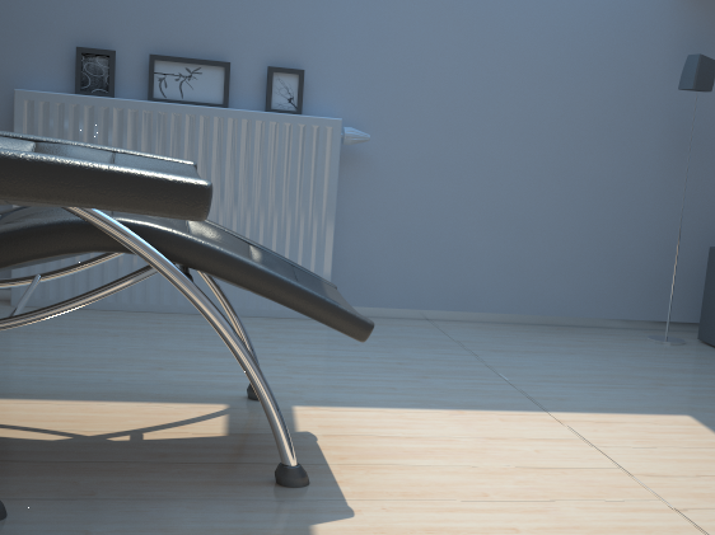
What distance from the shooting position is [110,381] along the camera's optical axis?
3268mm

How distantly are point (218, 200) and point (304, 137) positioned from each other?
0.41m

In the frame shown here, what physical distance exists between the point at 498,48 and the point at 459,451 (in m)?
2.33

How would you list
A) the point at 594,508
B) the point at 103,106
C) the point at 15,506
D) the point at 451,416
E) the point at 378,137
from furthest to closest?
the point at 378,137 > the point at 103,106 > the point at 451,416 > the point at 594,508 > the point at 15,506

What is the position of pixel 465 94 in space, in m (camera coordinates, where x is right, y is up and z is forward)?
(0.44, 0.71, 4.66)

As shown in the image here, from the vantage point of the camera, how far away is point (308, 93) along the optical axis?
4.55 m

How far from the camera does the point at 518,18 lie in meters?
4.66

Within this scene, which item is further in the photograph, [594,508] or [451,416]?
[451,416]

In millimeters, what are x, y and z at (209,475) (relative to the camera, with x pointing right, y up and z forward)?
(-323, -456, 2469)

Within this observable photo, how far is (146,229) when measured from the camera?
7.77ft

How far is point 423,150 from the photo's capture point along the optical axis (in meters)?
4.66

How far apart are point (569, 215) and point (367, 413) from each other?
202 centimetres

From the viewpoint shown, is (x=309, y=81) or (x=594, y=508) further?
(x=309, y=81)

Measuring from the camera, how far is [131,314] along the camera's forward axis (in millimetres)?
4367

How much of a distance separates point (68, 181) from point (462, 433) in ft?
5.78

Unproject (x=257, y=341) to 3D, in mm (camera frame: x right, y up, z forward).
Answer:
(-351, -263, 4023)

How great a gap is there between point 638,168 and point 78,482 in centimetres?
317

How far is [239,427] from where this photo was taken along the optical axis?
113 inches

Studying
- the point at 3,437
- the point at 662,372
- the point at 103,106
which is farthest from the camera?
the point at 103,106

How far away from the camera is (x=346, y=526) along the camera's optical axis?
2.20 metres

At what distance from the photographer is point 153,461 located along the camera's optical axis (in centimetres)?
254

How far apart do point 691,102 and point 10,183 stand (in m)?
3.96

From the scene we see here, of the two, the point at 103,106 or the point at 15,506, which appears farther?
the point at 103,106
